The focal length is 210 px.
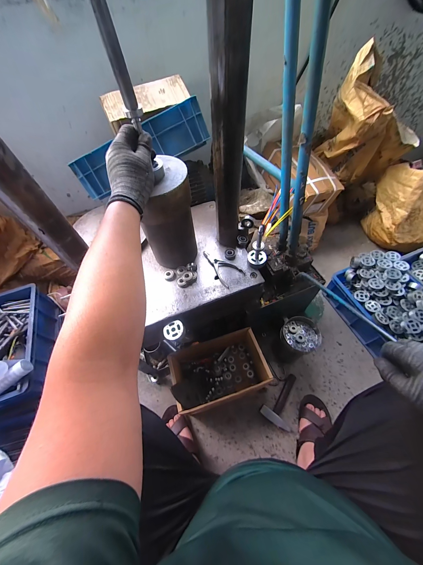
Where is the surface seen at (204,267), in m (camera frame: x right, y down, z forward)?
(-0.020, -0.045, 0.631)

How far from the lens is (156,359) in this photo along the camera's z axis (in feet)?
3.008

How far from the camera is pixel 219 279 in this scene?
596 millimetres

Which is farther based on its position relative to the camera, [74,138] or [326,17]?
[74,138]

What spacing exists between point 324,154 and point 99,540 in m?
1.392

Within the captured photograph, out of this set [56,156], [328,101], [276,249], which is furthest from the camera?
[328,101]

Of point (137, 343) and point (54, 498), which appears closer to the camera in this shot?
point (54, 498)

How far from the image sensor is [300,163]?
1.621ft

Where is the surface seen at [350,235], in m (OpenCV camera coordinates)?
(0.840, -0.284, 1.290)

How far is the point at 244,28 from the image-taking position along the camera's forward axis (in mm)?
306

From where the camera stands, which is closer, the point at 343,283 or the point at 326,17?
the point at 326,17

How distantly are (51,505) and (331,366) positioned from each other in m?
0.986

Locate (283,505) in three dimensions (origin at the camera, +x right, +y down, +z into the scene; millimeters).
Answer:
(104, 320, 307)

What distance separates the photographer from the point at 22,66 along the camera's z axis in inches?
25.45

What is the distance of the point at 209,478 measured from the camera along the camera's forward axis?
44.8 centimetres

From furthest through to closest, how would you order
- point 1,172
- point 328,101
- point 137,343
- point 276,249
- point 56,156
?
point 328,101, point 56,156, point 276,249, point 1,172, point 137,343

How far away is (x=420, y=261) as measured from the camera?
993mm

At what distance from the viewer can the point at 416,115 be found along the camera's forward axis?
143.1 cm

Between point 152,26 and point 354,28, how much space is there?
87.6cm

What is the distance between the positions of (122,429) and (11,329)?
0.907 m

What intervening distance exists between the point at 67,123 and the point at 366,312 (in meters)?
1.342

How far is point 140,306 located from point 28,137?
3.065 ft

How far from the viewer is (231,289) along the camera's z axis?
584mm
